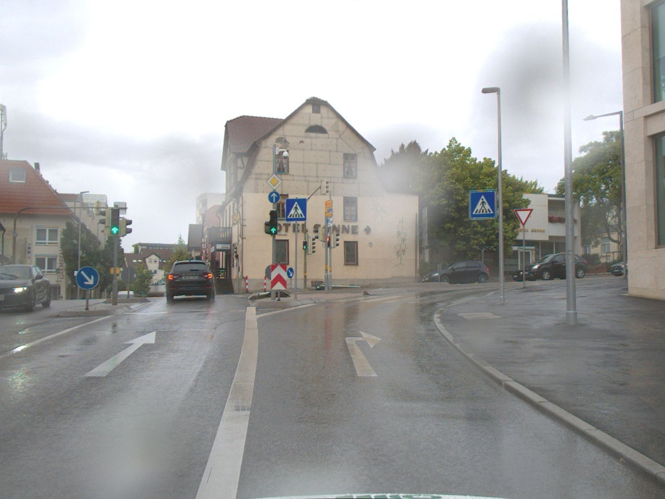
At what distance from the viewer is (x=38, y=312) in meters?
20.9

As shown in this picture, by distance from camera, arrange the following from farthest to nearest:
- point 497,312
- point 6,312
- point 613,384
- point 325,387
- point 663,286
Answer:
point 325,387 → point 663,286 → point 6,312 → point 497,312 → point 613,384

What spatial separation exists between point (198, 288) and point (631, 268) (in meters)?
14.7

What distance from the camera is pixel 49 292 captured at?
1779 cm

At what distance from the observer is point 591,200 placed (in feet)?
192

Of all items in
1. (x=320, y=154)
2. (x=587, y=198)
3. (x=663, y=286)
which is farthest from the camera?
(x=587, y=198)

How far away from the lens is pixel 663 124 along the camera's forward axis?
1905 cm

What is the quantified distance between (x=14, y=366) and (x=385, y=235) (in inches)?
1600

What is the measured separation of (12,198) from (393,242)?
41350mm

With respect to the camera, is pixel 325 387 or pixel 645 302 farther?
pixel 325 387

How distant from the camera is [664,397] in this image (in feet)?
22.7

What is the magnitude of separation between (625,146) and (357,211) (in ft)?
95.6

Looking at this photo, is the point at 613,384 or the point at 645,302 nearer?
the point at 613,384

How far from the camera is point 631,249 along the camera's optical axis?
790 inches

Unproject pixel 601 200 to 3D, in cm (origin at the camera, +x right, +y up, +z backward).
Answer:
(2334, 408, -5751)

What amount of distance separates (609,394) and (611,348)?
3385 millimetres

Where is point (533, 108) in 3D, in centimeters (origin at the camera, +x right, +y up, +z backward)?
(577, 385, -1904)

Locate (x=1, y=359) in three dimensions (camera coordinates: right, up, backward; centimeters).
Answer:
(-468, -147, -966)

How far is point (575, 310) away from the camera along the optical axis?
16516mm

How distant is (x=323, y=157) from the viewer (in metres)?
47.9

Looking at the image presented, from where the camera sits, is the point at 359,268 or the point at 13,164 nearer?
the point at 359,268

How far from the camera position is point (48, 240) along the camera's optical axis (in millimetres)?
69448

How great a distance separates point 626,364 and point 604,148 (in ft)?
180
